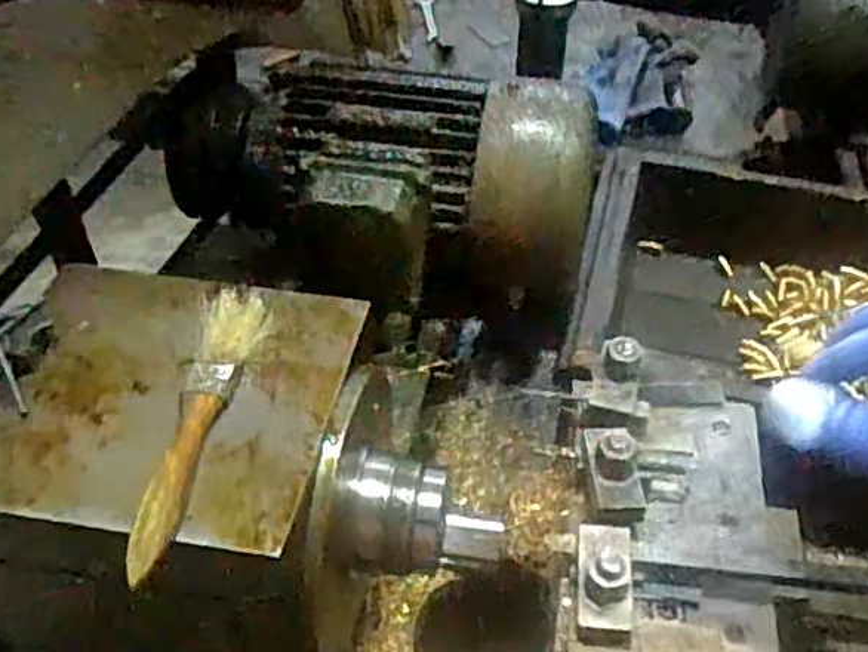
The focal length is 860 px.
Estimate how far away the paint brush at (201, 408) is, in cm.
38.7
